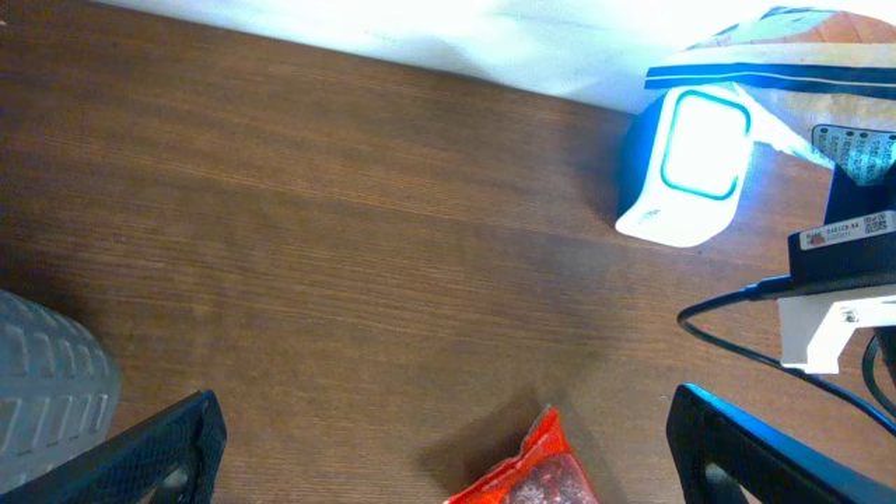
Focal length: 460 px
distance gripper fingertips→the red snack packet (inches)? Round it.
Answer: 11 inches
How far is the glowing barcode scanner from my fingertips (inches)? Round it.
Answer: 15 inches
